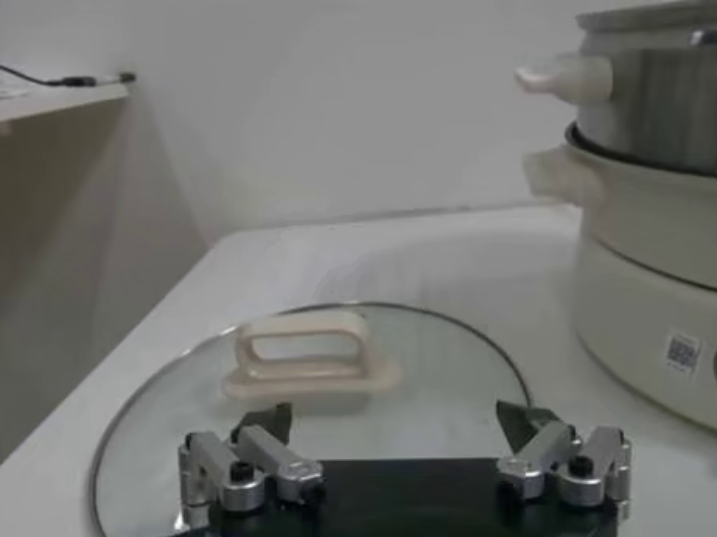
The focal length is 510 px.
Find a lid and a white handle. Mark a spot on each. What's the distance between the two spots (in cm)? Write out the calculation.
Lid: at (423, 416), depth: about 32.7 cm
White handle: at (562, 179), depth: about 31.0 cm
Gap across the image: about 16.9 cm
Depth gap = 32.7 - 31.0 = 1.7 cm
Total distance = sqrt(gap across the image^2 + depth gap^2) = sqrt(16.9^2 + 1.7^2) = 17.0 cm
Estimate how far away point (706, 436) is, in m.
0.285
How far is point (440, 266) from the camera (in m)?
0.532
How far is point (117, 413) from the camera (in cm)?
36.2
